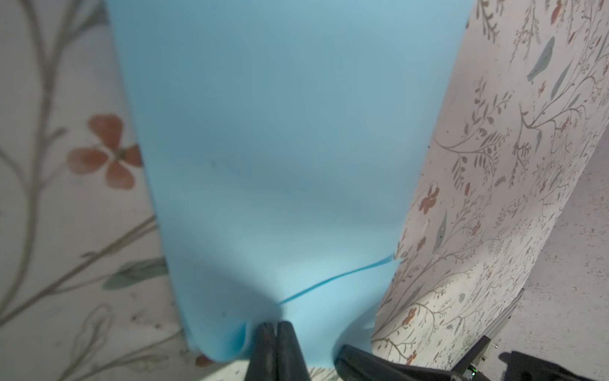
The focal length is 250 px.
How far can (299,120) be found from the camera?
72 mm

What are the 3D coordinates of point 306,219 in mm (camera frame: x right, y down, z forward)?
(0, 10, 87)

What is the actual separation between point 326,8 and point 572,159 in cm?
46.7

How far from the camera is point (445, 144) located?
5.28 inches

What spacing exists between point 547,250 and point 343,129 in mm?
717

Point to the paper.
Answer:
(290,129)

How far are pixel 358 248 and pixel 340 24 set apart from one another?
8.1cm

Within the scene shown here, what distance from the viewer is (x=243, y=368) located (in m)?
0.094

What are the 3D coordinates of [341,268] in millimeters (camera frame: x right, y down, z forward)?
(15, 32, 110)

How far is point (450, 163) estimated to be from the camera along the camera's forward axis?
145 millimetres

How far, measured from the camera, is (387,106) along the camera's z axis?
0.094m

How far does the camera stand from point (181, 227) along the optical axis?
60mm

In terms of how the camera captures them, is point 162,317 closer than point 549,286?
Yes

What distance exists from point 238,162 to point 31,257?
0.150 feet

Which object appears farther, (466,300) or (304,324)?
(466,300)

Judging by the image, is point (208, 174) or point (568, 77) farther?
point (568, 77)

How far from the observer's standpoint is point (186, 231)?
6.1cm

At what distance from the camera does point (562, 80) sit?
0.219m
